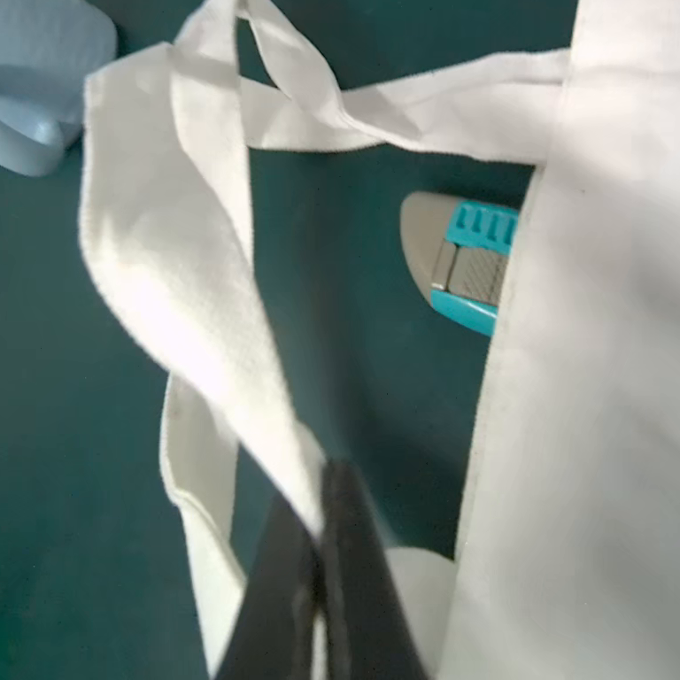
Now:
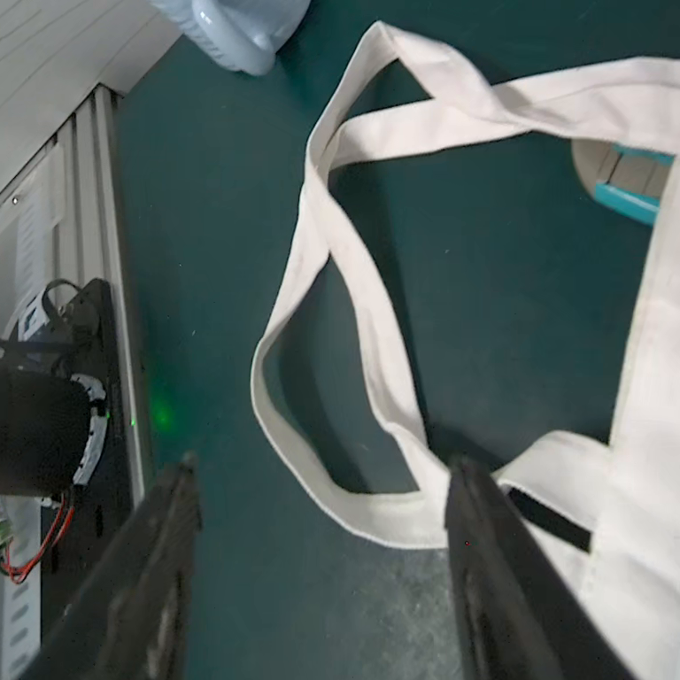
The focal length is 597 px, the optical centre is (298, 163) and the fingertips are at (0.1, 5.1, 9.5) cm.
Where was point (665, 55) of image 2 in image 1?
[521, 49]
